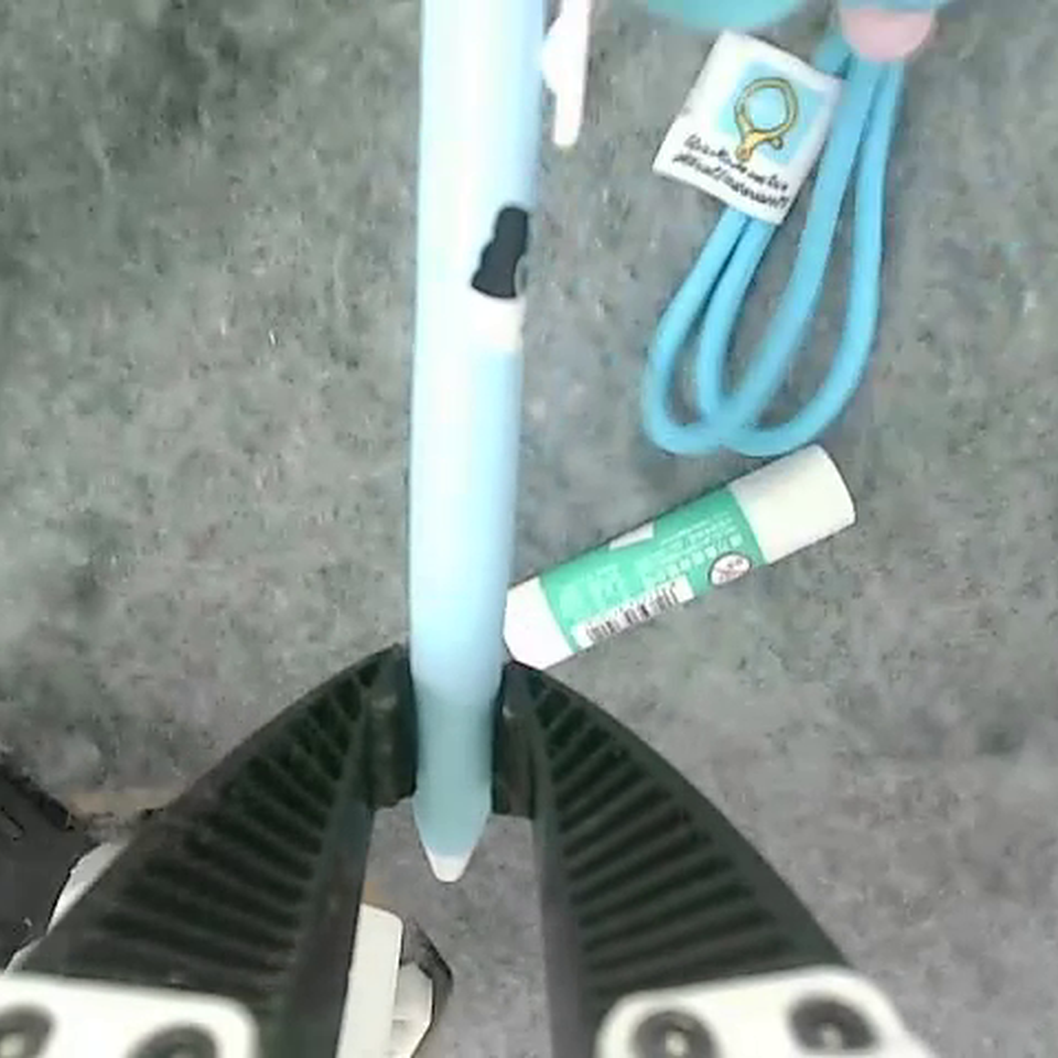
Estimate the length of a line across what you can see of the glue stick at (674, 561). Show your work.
Real size: about 2.0 cm
Endpoints: (655, 519), (693, 601)
Size in the image = sqrt((693 - 655)^2 + (601 - 519)^2) = 90 px
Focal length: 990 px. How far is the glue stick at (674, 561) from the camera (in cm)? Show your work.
Distance from the camera = focal length * real size / size in the image = 990 * 2.0 / 90 = 22.0 cm
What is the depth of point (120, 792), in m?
0.249
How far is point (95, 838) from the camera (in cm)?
25.4
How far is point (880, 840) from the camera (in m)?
0.261
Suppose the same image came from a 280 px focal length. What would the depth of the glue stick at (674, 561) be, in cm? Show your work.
Distance from the camera = focal length * real size / size in the image = 280 * 2.0 / 90 = 6.2 cm
